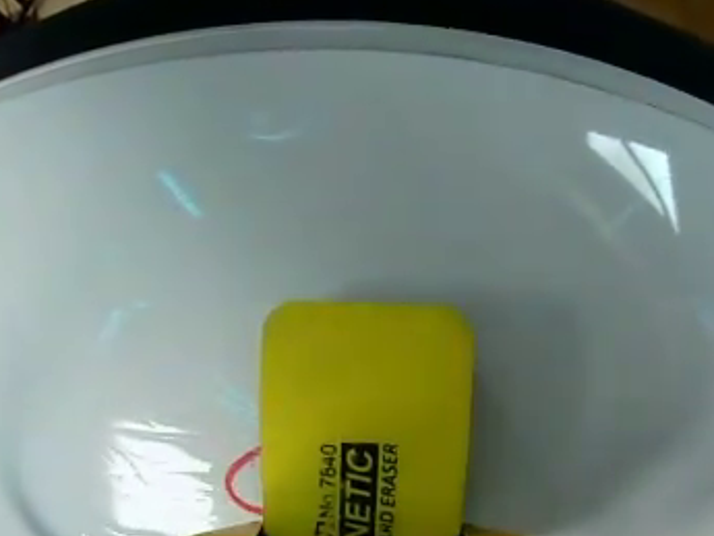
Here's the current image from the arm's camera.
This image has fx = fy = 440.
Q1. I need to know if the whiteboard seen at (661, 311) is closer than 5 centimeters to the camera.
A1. No

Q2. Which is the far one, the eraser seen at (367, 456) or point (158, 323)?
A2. Between point (158, 323) and the eraser seen at (367, 456), the one that lies farther from the camera is point (158, 323).

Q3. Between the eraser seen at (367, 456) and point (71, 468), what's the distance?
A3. The distance from the eraser seen at (367, 456) to point (71, 468) is 11.1 centimeters.

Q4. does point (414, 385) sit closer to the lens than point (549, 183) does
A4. Yes

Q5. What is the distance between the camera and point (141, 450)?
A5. The camera is separated from point (141, 450) by 11.7 centimeters.

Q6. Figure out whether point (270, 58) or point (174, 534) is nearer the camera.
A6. Comparing point (174, 534) with point (270, 58), the nearer to the camera is point (174, 534).

